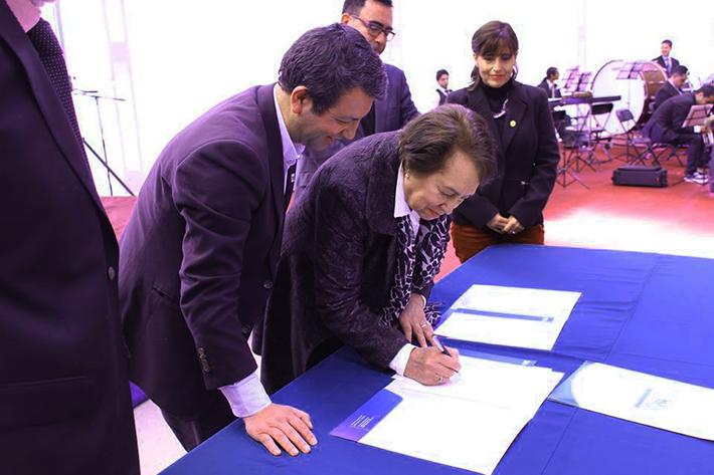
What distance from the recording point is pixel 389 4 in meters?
2.30

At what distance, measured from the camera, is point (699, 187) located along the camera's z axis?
669 centimetres

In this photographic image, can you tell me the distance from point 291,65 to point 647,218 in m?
5.00

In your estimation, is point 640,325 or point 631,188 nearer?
point 640,325

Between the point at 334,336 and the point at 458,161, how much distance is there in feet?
1.69

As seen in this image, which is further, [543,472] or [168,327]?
[168,327]

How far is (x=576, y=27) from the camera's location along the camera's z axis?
38.3 feet

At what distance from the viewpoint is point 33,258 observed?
679mm

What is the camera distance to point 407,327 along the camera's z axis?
1.48m

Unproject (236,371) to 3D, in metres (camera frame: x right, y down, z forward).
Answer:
(-0.20, 0.23, 1.07)

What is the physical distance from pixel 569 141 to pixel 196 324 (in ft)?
26.9

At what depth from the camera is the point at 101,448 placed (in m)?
0.76

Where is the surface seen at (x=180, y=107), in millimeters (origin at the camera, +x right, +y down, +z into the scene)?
(-1580, -1161, 5668)

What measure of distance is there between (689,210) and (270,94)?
17.7ft

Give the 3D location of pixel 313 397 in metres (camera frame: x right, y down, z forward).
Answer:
(-0.08, 0.31, 1.22)

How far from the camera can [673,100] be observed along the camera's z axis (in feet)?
24.4

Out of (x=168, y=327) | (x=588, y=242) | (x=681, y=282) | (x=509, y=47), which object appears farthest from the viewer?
(x=588, y=242)

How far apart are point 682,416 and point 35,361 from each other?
101cm

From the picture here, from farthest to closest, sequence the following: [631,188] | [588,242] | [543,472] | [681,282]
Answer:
[631,188], [588,242], [681,282], [543,472]

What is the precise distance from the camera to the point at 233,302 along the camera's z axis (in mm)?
1076

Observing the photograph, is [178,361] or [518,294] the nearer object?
[178,361]

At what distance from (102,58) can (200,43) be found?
837 mm

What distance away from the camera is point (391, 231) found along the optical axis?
4.51 ft
